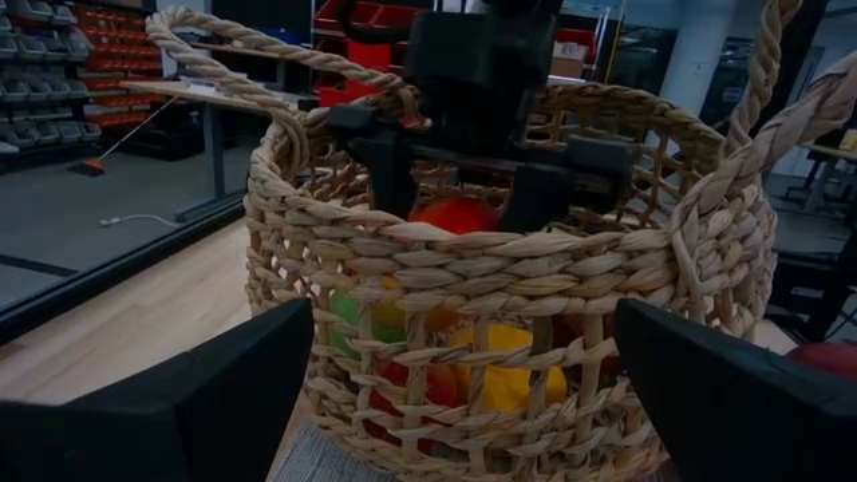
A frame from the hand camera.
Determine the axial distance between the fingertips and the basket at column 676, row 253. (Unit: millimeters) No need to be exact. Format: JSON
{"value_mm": 37}

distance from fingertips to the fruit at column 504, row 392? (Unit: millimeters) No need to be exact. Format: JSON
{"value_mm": 71}

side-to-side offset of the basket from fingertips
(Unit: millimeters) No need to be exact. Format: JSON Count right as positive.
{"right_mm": 71}

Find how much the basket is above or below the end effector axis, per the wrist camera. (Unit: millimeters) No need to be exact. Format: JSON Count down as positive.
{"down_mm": -4}

